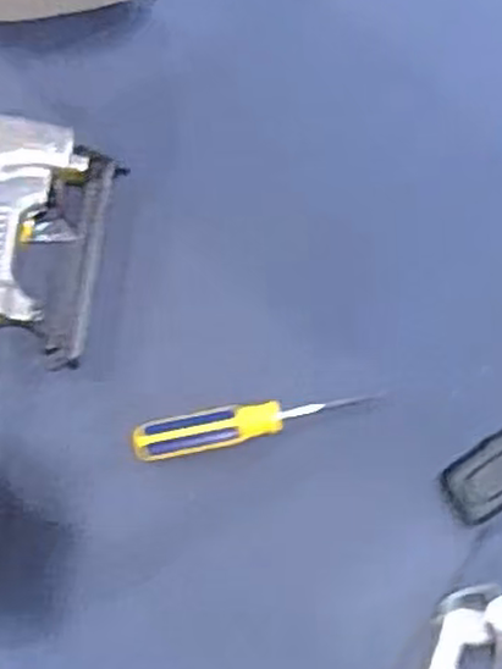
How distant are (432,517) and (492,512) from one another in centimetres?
4.7

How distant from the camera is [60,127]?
2.369 ft

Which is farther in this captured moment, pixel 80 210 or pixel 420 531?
pixel 80 210

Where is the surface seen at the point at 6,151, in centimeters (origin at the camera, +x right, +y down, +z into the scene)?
(-19.9, -14.7, 70.9)

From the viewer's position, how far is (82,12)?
79.5cm

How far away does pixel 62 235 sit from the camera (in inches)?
28.77

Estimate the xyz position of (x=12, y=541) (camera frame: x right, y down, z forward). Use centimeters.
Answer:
(-18.7, 16.3, 65.2)

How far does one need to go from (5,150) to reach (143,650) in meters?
0.418

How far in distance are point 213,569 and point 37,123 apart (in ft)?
1.292

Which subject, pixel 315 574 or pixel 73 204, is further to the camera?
pixel 73 204

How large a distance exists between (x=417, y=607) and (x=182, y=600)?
7.24 inches

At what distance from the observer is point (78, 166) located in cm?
72.0

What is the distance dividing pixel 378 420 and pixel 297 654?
0.647 ft

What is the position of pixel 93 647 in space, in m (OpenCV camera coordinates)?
(-0.124, 0.246, 0.644)

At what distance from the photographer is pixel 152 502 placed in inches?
26.30

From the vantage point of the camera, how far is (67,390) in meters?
0.700

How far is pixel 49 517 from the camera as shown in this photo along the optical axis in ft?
2.154

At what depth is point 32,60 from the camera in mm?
768

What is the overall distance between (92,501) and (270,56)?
414 mm

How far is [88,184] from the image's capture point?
2.406 feet
